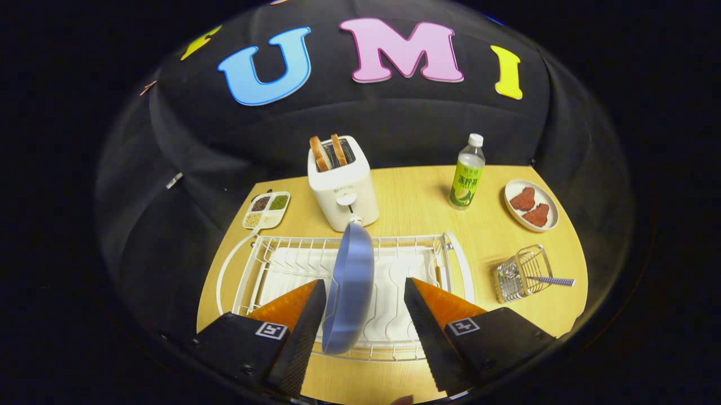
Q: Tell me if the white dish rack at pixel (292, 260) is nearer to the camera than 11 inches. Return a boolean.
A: false
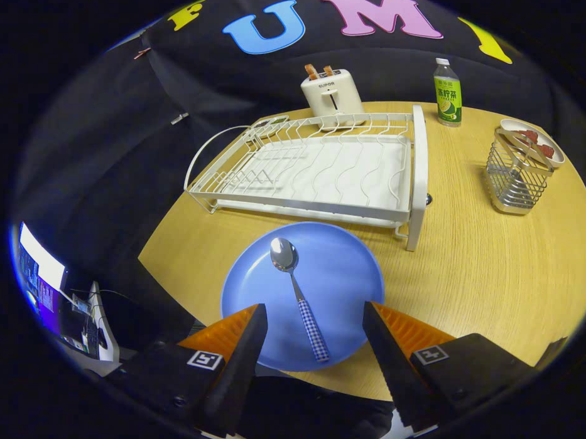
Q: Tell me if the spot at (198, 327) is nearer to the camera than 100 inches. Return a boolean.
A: true
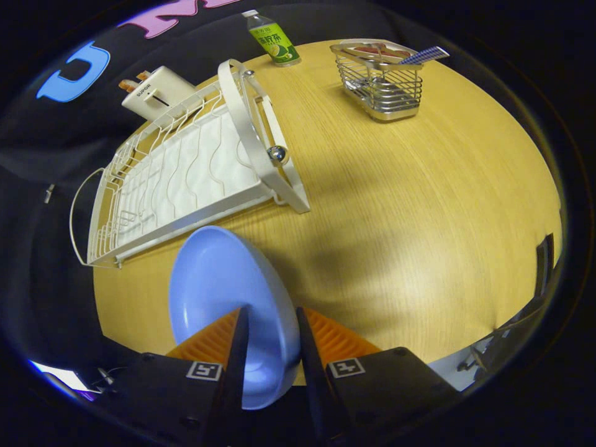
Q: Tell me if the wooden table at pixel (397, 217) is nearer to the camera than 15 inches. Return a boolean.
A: true
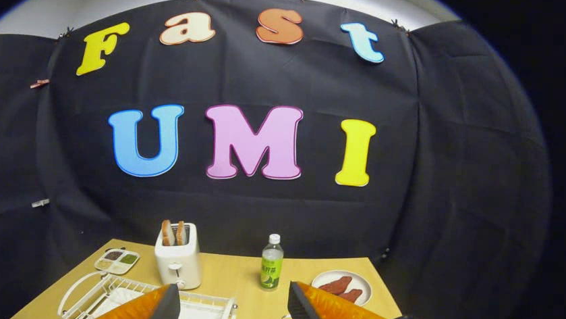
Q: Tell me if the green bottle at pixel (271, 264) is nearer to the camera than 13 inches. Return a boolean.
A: false
